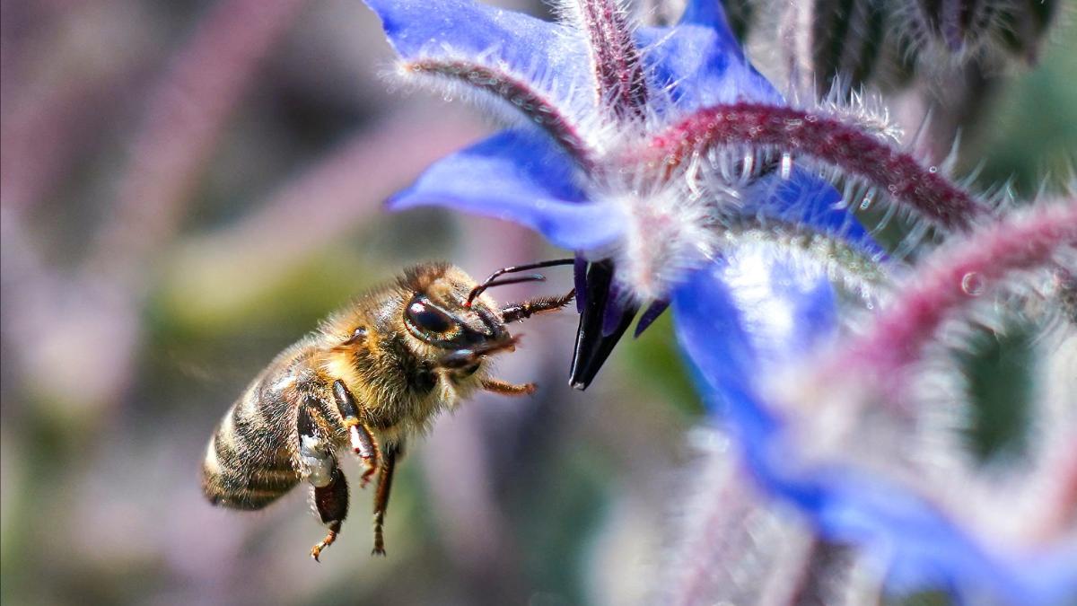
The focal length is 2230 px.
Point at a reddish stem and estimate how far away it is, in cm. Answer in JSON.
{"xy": [820, 148], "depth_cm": 8.6}
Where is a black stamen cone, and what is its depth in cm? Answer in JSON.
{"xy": [593, 326], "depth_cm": 8.9}
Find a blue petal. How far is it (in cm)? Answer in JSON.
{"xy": [516, 188], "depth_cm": 8.2}
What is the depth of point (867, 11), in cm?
10.0
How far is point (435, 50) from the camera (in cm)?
8.9
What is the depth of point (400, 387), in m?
0.10
